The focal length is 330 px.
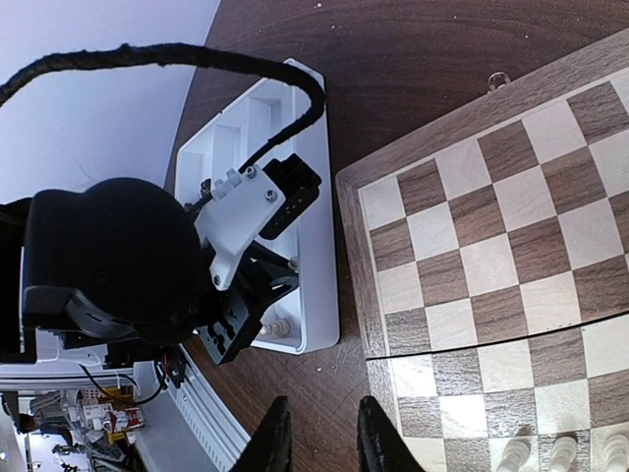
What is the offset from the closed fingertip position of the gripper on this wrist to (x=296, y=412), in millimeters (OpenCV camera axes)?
(-25, 126, 211)

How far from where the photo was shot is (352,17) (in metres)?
0.296

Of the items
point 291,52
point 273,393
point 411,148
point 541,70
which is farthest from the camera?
point 291,52

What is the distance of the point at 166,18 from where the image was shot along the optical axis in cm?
56.3

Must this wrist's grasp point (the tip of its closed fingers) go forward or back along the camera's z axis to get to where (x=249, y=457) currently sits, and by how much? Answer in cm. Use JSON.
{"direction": "back", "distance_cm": 3.2}

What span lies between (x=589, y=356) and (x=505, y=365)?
4.8 centimetres

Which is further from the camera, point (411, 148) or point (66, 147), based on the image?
point (66, 147)

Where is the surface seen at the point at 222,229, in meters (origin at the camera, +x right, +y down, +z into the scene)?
(-0.060, -0.002, 0.201)

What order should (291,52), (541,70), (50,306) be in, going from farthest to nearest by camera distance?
(291,52)
(541,70)
(50,306)

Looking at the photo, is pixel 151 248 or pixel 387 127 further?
pixel 387 127

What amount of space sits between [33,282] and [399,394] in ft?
0.689

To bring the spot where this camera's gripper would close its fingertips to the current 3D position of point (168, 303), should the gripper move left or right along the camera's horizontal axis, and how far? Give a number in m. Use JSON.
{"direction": "left", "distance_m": 0.057}

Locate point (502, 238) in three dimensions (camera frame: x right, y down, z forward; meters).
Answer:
(0.101, 0.003, 0.166)

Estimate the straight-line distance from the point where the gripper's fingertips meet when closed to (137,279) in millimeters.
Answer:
78

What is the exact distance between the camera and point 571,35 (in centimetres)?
15.1

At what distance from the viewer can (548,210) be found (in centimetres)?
14.8

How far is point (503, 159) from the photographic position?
168 mm

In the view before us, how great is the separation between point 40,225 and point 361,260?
196 mm

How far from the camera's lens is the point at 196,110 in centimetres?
55.5

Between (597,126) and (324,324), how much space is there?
0.769 ft

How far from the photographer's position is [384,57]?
0.867 ft

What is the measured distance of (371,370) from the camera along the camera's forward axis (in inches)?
8.64

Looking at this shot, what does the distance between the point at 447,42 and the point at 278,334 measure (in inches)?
11.71

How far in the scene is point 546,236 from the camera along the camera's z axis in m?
0.148

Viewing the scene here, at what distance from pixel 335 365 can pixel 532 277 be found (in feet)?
0.596

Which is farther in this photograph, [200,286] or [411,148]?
[411,148]

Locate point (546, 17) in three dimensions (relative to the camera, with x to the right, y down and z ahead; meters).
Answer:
(0.160, -0.152, 0.162)
